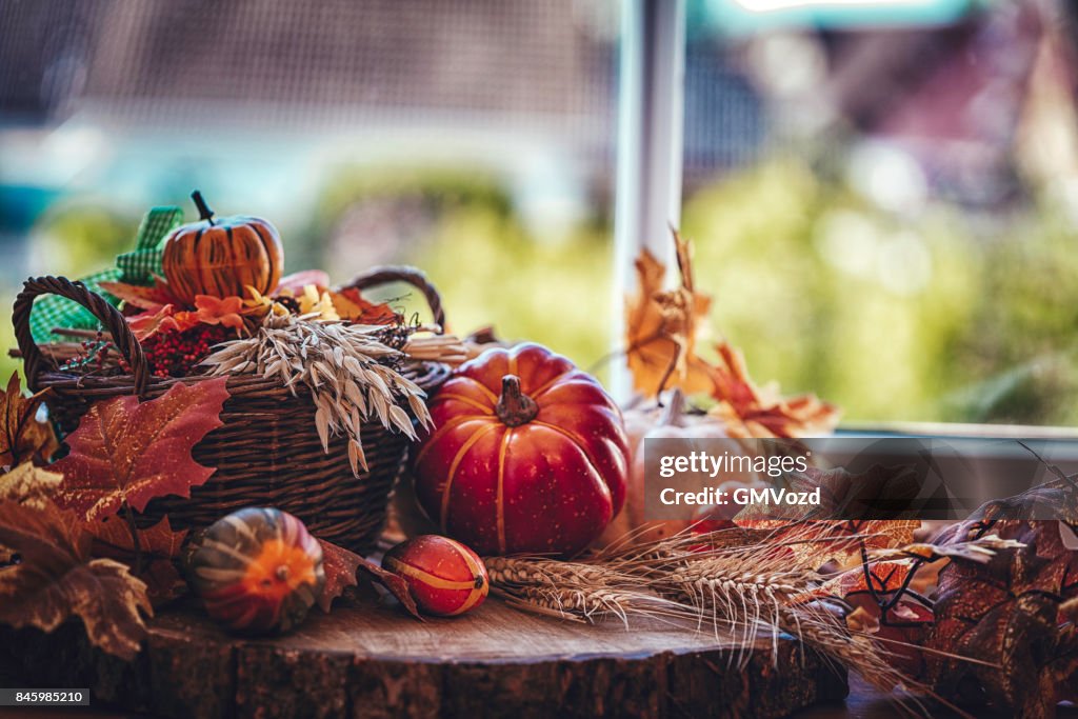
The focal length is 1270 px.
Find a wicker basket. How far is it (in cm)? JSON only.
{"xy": [248, 433], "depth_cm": 88.5}
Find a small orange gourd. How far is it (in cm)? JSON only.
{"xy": [257, 571], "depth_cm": 79.4}
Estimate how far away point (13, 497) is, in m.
0.83
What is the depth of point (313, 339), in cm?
90.1
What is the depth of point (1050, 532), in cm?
83.6
